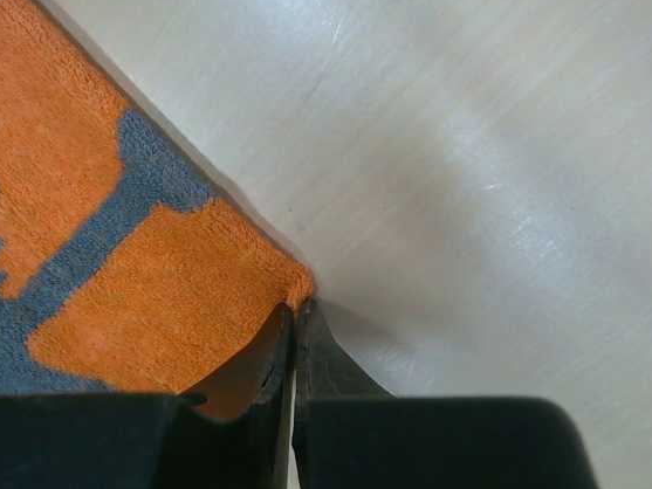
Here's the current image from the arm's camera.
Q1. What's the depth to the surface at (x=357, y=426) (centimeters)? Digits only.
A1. 3.2

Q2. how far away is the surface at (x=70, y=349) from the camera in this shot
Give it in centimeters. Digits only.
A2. 15.6

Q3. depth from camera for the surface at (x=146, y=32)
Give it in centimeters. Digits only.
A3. 13.1

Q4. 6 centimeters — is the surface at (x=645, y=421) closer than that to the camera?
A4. No

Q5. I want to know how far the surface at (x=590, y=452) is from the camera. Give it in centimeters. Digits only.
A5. 15.2

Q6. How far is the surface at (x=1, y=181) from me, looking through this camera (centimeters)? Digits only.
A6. 14.2

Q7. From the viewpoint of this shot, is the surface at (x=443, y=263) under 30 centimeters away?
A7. Yes

